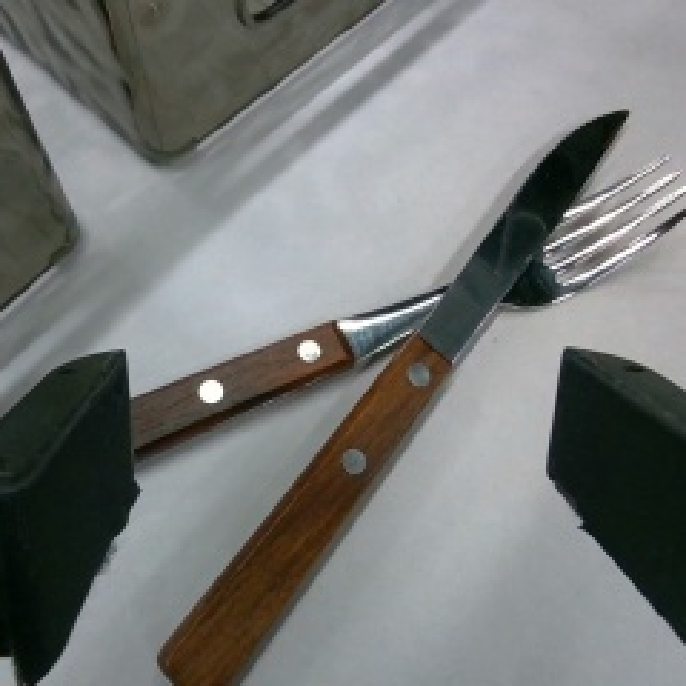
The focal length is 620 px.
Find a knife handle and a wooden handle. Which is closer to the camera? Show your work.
Knife handle: at (215, 641), depth ≈ 13.2 cm
Wooden handle: at (230, 390), depth ≈ 15.3 cm
Depths: 13.2 < 15.3
Closer to the camera: knife handle
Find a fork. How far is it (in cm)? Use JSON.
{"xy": [604, 235], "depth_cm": 18.3}
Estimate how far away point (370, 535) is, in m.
0.149
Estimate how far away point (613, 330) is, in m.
0.172
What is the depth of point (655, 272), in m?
0.179
